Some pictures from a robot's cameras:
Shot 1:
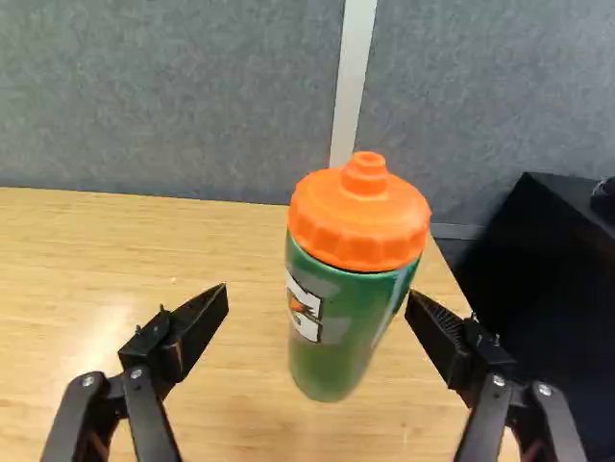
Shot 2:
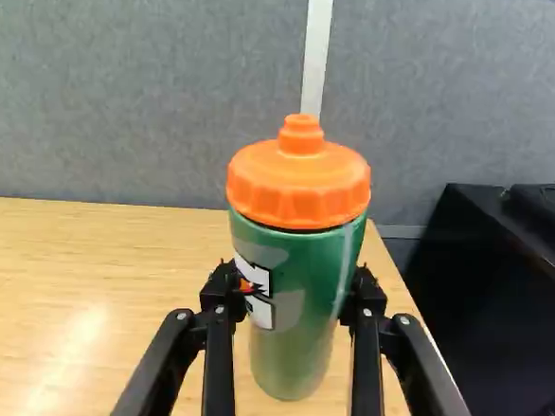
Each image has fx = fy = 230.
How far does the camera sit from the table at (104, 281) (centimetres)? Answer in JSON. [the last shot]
{"value_cm": 38}
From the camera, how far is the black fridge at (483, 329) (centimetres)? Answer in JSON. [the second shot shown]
{"value_cm": 38}
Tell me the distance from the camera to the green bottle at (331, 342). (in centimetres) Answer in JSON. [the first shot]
{"value_cm": 14}
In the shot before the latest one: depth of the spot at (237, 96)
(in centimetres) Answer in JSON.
{"value_cm": 38}
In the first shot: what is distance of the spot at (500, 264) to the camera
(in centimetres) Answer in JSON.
{"value_cm": 47}
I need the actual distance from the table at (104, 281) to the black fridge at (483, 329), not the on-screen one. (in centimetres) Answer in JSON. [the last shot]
{"value_cm": 68}
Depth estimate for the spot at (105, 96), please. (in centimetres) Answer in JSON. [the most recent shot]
{"value_cm": 49}
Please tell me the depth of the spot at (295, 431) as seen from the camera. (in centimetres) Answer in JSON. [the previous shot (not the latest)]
{"value_cm": 21}
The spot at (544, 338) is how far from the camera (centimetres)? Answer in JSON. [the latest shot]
{"value_cm": 28}
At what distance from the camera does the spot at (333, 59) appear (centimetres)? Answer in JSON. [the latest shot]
{"value_cm": 43}
